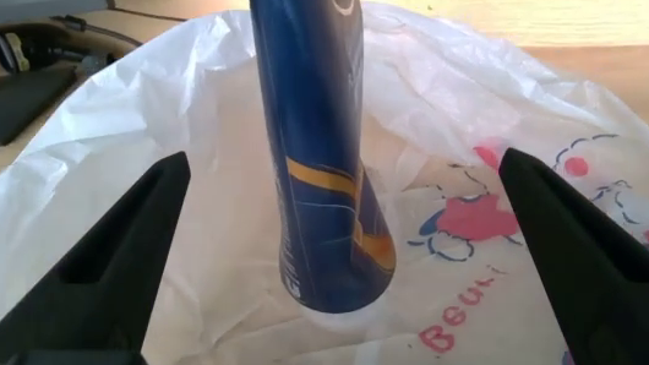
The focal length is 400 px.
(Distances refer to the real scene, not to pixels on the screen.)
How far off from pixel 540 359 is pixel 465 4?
37.2 centimetres

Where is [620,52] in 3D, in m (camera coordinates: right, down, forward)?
(0.293, -0.130, 0.401)

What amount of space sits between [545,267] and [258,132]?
152 millimetres

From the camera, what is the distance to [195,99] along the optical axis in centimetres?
16.7

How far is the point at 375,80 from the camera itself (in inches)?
9.36

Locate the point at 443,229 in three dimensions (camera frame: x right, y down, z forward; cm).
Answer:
(7.3, 3.0, 25.0)

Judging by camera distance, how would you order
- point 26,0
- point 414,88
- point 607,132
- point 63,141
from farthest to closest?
point 26,0
point 414,88
point 607,132
point 63,141

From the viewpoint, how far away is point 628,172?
198 mm

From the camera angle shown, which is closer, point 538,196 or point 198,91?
point 538,196

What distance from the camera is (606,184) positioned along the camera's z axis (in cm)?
20.8

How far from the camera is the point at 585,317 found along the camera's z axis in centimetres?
8.4

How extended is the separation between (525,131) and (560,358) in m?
0.123

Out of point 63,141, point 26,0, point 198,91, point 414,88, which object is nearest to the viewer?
point 63,141

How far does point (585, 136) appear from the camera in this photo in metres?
0.216

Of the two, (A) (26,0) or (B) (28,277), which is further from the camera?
(A) (26,0)

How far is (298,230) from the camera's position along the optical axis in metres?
0.145

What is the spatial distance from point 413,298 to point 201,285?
114 mm

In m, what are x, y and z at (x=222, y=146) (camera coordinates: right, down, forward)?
(-0.051, -0.017, 0.194)

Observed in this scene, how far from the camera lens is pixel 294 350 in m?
0.202

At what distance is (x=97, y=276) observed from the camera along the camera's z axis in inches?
3.09

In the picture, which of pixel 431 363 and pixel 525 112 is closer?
pixel 431 363

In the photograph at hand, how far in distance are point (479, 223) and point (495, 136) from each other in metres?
0.054

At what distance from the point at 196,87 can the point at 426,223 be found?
16.3cm
